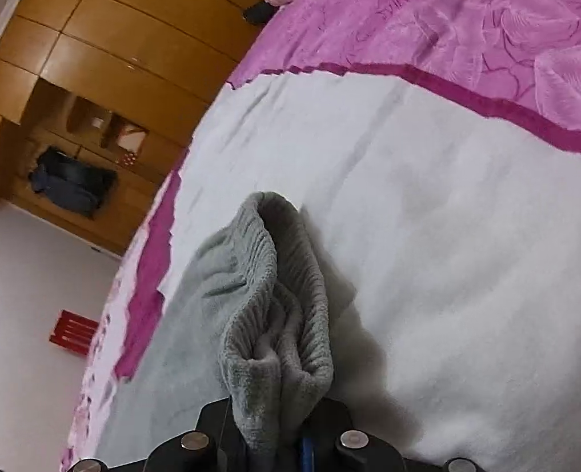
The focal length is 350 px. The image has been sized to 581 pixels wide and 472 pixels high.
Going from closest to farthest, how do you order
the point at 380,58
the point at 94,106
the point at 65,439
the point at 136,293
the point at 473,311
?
1. the point at 473,311
2. the point at 380,58
3. the point at 136,293
4. the point at 65,439
5. the point at 94,106

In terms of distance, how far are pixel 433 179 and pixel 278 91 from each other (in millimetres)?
311

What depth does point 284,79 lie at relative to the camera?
0.394 metres

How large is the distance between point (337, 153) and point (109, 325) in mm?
816

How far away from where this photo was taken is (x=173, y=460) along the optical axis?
0.061 metres

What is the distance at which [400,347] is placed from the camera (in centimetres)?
9.6

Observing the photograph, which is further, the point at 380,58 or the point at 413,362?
the point at 380,58

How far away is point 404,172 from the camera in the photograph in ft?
0.434

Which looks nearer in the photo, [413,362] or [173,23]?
[413,362]

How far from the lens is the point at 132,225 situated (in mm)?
3422

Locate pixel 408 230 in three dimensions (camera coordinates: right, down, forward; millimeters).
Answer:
(41, -3, 117)

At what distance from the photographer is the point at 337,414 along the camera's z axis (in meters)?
0.085

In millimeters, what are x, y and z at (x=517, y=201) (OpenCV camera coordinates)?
(64, -12, 84)

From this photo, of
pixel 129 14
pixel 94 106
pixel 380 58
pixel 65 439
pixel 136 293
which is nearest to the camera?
pixel 380 58

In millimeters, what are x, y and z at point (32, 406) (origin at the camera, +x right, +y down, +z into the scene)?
(-1555, 966, 1500)

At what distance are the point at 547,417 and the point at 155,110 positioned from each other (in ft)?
9.542

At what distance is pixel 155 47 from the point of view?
7.573 feet

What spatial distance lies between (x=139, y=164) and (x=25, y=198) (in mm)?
1457

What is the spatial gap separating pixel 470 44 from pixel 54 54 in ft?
10.220

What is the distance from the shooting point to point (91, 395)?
0.613m

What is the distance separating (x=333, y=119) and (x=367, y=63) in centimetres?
5.0

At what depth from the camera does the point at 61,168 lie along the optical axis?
286.9 cm

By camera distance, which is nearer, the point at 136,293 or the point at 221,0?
the point at 136,293
